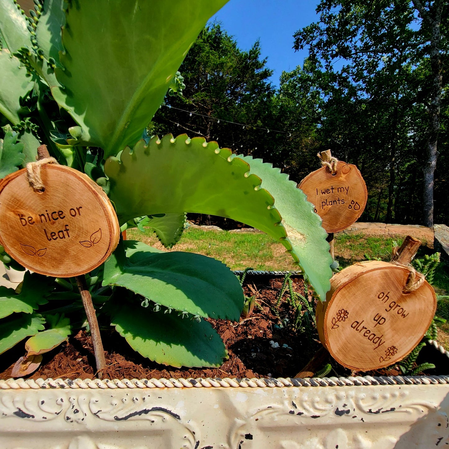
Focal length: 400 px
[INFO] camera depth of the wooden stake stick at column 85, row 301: 28.6 cm
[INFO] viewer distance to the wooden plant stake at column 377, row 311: 27.9 cm
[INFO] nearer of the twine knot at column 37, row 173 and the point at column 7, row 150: the twine knot at column 37, row 173
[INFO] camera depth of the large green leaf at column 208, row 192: 25.2 cm
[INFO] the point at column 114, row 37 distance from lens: 24.1 cm
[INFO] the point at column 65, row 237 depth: 24.5 cm
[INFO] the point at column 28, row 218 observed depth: 23.9 cm
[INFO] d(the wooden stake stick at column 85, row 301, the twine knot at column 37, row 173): 10.4 cm
